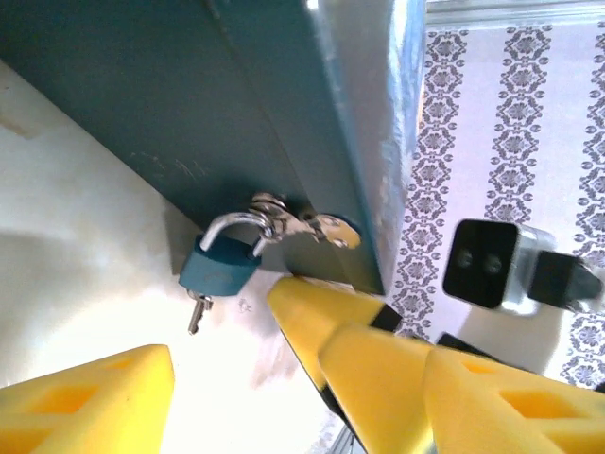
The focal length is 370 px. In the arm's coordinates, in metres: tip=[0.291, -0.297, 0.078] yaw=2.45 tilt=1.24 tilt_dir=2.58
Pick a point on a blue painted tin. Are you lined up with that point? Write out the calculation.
Blue painted tin: at (285, 105)
Where the gripper would land, going straight down: (103, 318)
Gap right in the picture ≈ -0.009 m (measured parallel to the ground, though from here the point appears right of the landing spot)
Gap up in the picture ≈ 0.063 m
Picture right, in the arm's axes = (cos(yaw), sin(yaw)) = (cos(2.45), sin(2.45)) = (-0.770, 0.638)
Picture up, in the arm's axes = (-sin(yaw), cos(yaw)) = (-0.638, -0.770)
Move = gap right × picture right + gap up × picture up = -0.009 × (-0.770, 0.638) + 0.063 × (-0.638, -0.770) = (-0.033, -0.054) m
Goal = tip + move = (0.291, -0.297) + (-0.033, -0.054) = (0.258, -0.351) m
Distance to move = √((-0.033)² + (-0.054)²) = 0.063 m
Lined up (within 0.02 m)? 0.063 ≥ 0.02, so no
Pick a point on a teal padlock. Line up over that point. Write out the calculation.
Teal padlock: at (219, 270)
Where the gripper would land, going straight down: (103, 318)
Gap right in the picture ≈ 0.023 m
Gap up in the picture ≈ 0.011 m
Picture right, in the arm's axes = (cos(yaw), sin(yaw)) = (cos(2.45), sin(2.45)) = (-0.770, 0.638)
Picture up, in the arm's axes = (-sin(yaw), cos(yaw)) = (-0.638, -0.770)
Move = gap right × picture right + gap up × picture up = 0.023 × (-0.770, 0.638) + 0.011 × (-0.638, -0.770) = (-0.025, 0.006) m
Goal = tip + move = (0.291, -0.297) + (-0.025, 0.006) = (0.266, -0.291) m
Distance to move = √((-0.025)² + 0.006²) = 0.026 m
Lined up before moving (within 0.02 m)? 0.026 ≥ 0.02, so no
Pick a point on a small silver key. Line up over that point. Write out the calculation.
Small silver key: at (197, 313)
Where the gripper would land, going straight down: (103, 318)
Gap right in the picture ≈ 0.040 m
Gap up in the picture ≈ -0.020 m
Picture right, in the arm's axes = (cos(yaw), sin(yaw)) = (cos(2.45), sin(2.45)) = (-0.770, 0.638)
Picture up, in the arm's axes = (-sin(yaw), cos(yaw)) = (-0.638, -0.770)
Move = gap right × picture right + gap up × picture up = 0.040 × (-0.770, 0.638) + (-0.020) × (-0.638, -0.770) = (-0.018, 0.041) m
Goal = tip + move = (0.291, -0.297) + (-0.018, 0.041) = (0.273, -0.256) m
Distance to move = √((-0.018)² + 0.041²) = 0.045 m
Lined up before moving (within 0.02 m)? 0.045 ≥ 0.02, so no
